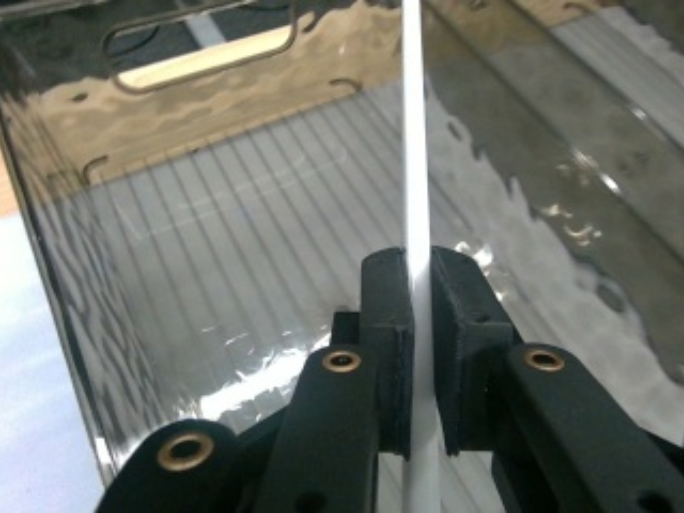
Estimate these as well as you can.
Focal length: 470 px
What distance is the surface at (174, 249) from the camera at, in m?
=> Its depth is about 0.207 metres.
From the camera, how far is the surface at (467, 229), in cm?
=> Close to 21.4 centimetres.
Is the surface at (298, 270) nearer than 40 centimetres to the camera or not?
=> Yep
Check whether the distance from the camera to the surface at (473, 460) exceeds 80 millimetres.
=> Yep
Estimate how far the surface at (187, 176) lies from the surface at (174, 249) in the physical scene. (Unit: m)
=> Around 0.040 metres, point to point.
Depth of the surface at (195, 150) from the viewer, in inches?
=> About 9.2 inches from the camera.
